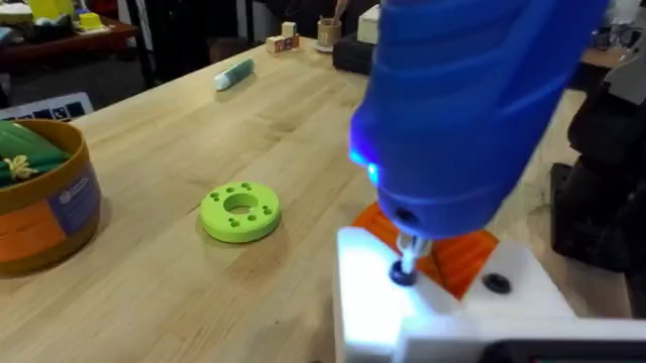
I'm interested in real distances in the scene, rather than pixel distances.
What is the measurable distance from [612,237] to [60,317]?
538mm

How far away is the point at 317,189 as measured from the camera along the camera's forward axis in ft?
1.55

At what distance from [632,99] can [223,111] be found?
0.55 metres

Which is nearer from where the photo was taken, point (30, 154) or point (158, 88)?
point (30, 154)

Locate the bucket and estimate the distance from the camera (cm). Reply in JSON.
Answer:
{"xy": [45, 207], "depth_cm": 31.7}

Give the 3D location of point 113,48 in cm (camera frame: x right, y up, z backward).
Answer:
(-196.8, 130.0, -350.0)

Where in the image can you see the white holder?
(384,303)

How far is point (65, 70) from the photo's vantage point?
3.11 m

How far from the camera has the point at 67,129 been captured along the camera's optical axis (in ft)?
1.25

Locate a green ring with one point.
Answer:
[240,212]

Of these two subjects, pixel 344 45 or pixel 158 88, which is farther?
pixel 344 45

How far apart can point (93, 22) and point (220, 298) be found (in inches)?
58.57

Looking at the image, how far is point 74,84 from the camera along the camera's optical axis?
2.87 meters

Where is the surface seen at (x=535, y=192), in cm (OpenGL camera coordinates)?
(29.0, -0.9, -49.5)

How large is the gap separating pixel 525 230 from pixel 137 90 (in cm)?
301.6

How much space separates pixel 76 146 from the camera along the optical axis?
0.38m

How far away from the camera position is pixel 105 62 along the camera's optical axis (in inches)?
131.04

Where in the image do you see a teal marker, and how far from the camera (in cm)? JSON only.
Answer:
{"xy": [234, 73], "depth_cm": 73.7}

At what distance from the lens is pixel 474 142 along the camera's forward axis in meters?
0.10

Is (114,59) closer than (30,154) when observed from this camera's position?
No

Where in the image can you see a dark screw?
(402, 276)

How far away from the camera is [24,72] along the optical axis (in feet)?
9.87
